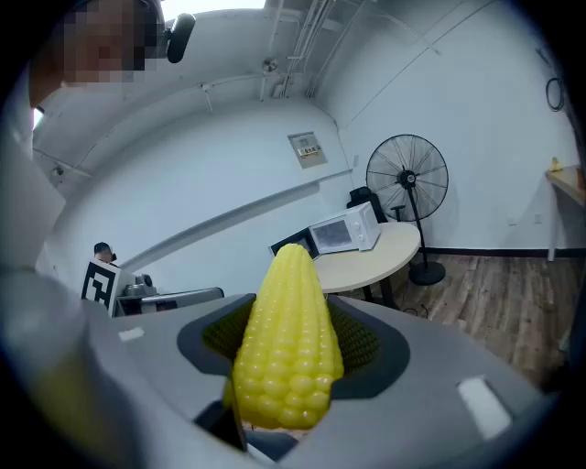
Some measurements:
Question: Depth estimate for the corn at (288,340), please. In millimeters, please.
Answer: 68

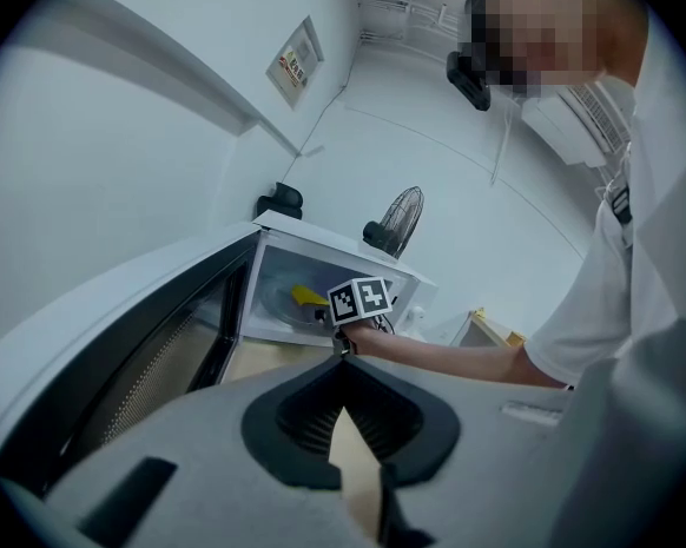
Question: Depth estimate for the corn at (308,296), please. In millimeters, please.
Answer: 431

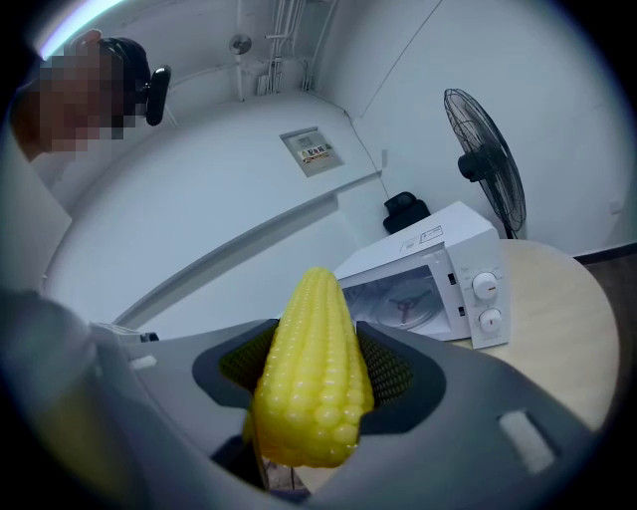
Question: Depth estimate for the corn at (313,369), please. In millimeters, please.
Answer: 57

